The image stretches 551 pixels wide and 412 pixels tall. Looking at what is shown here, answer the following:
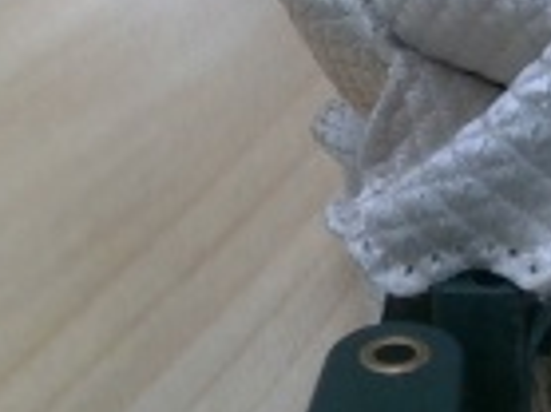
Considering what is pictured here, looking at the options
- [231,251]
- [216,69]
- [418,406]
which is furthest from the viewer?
[216,69]

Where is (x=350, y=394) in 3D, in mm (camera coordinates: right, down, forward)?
(6, 15, 68)

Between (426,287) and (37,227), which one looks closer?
(426,287)

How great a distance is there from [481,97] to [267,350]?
92 mm

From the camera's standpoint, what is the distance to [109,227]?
185 millimetres

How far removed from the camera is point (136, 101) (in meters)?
0.204

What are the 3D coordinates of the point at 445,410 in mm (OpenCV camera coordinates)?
(13, 15, 64)

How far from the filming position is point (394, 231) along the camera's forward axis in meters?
0.080

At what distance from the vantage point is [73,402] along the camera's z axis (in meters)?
0.165

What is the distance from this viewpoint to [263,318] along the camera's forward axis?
16.7 centimetres

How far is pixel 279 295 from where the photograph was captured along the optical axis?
17.0cm

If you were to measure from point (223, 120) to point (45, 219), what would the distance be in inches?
1.61

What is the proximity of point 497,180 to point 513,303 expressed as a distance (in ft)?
0.037

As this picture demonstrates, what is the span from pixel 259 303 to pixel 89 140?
0.057 meters

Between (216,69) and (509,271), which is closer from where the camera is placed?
(509,271)

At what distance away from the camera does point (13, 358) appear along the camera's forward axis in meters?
0.172

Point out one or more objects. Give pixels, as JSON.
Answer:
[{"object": "grey cloth", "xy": [537, 69]}]

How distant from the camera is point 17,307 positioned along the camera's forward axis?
178mm
